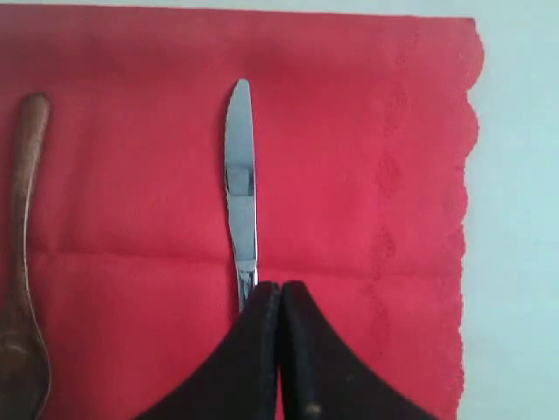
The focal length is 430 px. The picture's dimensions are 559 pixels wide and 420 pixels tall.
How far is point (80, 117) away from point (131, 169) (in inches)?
1.64

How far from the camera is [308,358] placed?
7.9cm

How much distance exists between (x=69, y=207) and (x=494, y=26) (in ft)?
0.815

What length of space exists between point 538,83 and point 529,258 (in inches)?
3.59

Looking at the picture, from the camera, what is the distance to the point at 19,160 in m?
0.235

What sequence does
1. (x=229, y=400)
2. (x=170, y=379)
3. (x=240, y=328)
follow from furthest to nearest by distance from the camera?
(x=170, y=379) → (x=240, y=328) → (x=229, y=400)

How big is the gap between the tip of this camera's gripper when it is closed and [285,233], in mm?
102

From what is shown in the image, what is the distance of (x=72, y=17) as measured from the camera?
0.242 metres

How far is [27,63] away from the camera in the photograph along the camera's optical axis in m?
0.244

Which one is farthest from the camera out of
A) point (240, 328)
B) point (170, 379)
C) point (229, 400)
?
point (170, 379)

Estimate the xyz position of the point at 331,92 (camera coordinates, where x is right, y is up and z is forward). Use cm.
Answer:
(2.8, 5.3, 22.8)

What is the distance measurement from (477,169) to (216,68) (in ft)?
0.485

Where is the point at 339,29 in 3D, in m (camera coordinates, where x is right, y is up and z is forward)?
(0.032, 0.086, 0.228)

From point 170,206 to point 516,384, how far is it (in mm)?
193

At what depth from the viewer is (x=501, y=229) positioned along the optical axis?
21.8 cm

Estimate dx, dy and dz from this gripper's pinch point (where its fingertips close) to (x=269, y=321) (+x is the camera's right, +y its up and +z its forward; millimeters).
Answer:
(-3, 6, -28)

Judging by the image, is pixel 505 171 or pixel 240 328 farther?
pixel 505 171

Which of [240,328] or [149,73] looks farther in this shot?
[149,73]

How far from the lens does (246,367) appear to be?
0.247ft

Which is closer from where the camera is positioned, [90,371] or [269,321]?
[269,321]

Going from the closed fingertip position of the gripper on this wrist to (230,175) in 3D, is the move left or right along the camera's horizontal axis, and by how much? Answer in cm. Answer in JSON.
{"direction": "left", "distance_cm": 2.7}

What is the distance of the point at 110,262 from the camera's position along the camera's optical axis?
227 millimetres

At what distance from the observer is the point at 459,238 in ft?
0.709

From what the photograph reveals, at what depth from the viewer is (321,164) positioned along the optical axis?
225 millimetres

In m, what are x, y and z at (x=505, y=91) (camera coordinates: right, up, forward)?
(0.120, 0.053, 0.228)

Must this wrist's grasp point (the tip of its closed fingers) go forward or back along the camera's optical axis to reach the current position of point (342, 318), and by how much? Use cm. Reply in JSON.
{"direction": "forward", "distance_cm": 9.4}

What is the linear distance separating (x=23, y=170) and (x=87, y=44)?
0.077 meters
